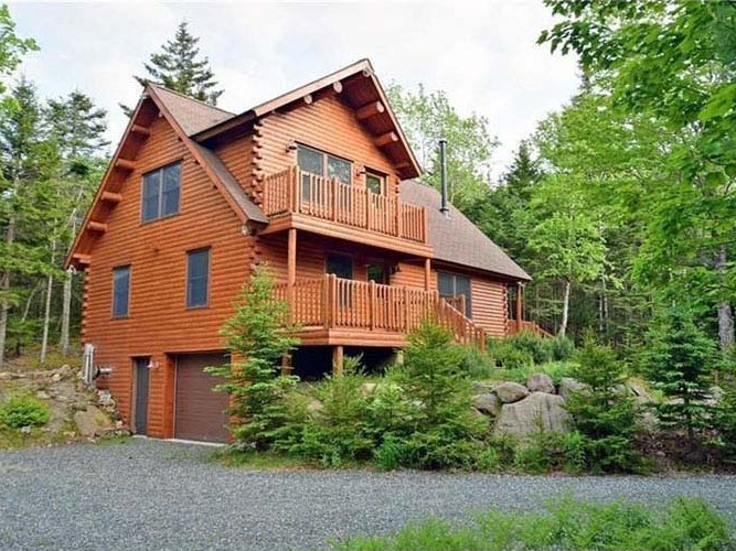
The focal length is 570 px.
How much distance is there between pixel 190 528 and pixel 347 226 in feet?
27.9

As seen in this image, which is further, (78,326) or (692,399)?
(78,326)

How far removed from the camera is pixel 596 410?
28.3 ft

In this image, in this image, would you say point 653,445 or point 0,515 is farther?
point 653,445

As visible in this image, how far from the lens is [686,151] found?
169 inches

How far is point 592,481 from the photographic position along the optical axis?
7.80 meters

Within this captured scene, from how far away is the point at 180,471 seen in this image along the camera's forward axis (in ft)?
30.6

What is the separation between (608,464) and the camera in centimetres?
836

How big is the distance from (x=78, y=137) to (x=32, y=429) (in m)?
22.4

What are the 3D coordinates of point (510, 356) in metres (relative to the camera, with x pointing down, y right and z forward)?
(1.99, 3.49, 13.90)

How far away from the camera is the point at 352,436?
9.39m

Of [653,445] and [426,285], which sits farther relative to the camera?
[426,285]

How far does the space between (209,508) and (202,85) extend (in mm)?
31169

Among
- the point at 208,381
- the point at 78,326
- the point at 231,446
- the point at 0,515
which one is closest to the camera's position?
the point at 0,515

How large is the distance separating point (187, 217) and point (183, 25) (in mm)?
24480

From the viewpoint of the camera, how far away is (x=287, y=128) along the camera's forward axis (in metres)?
13.9

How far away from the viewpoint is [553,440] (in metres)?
8.79

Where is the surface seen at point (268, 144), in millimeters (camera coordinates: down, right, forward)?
(-3091, -2349, 13370)

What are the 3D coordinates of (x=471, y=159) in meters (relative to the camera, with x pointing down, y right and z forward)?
(-7.25, 6.45, 35.23)

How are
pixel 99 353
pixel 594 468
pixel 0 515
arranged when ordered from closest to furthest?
pixel 0 515, pixel 594 468, pixel 99 353

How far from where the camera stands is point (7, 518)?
6.32 meters

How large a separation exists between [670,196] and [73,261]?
1667 cm

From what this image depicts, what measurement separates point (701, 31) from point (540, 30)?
6.16 ft
